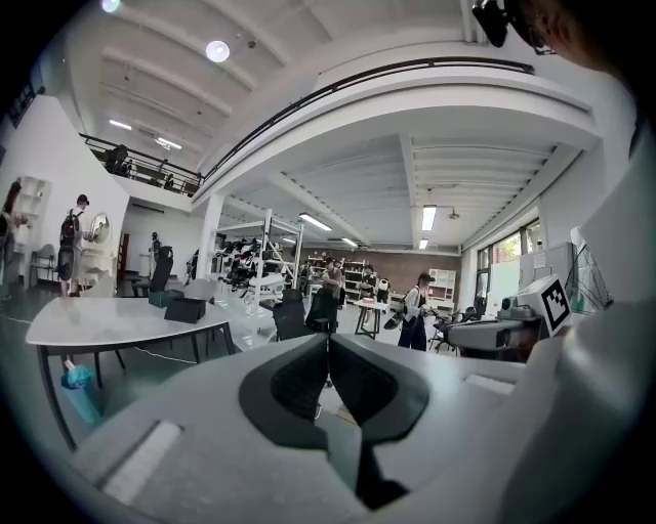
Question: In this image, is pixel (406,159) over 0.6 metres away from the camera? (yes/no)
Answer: Yes.

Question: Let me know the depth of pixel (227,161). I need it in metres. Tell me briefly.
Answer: 3.23 metres, roughly.

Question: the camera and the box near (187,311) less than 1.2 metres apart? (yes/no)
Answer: Yes.

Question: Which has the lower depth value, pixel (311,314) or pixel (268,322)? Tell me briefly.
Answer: The nearer one is pixel (268,322).

